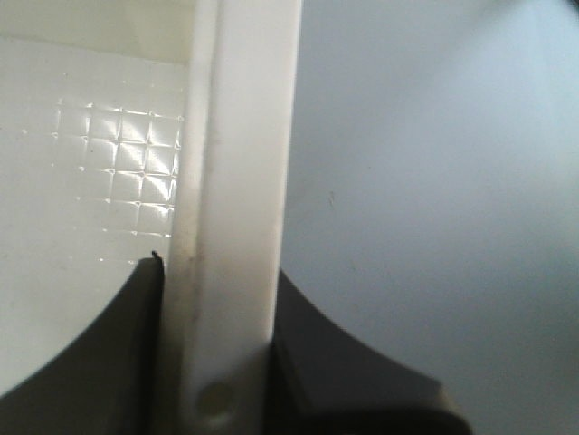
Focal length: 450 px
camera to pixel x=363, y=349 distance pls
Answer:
7.7 cm
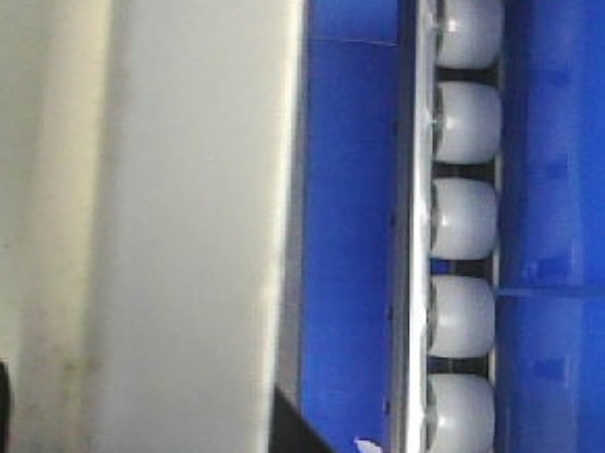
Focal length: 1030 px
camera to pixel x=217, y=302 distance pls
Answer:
8.1 cm
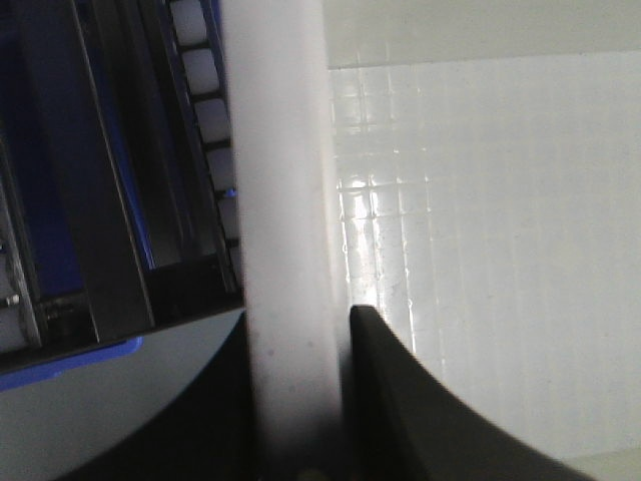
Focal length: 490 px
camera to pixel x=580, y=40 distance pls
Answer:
29.0 cm
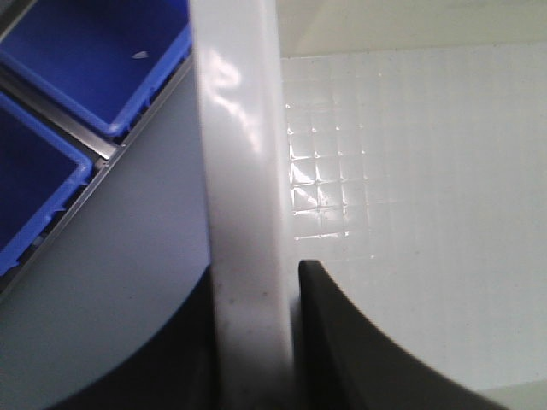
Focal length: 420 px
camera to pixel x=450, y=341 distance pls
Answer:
30.5 cm
